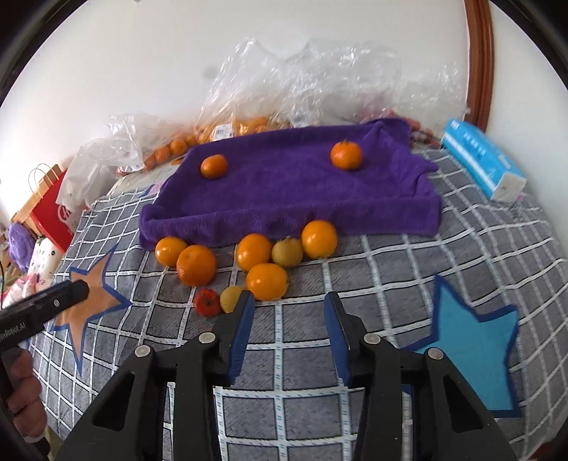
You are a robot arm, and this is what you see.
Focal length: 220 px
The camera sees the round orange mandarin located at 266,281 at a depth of 0.167 m.
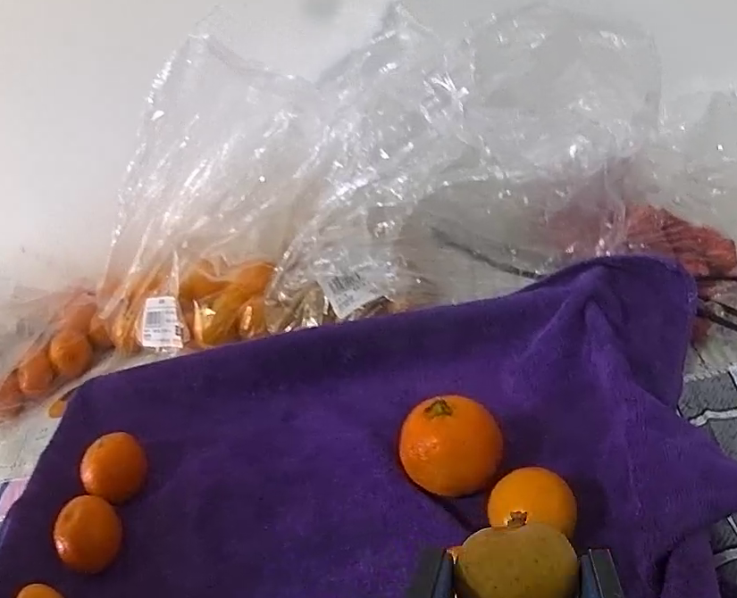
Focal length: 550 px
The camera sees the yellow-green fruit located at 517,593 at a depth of 0.093 m.
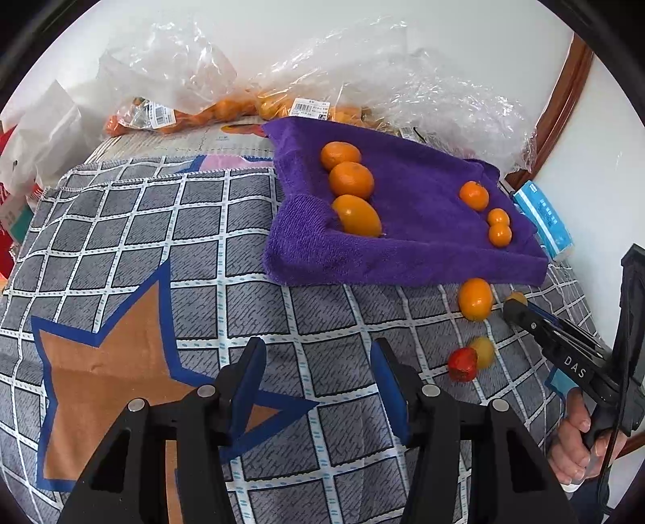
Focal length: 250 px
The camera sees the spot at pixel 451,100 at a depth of 0.272 m.
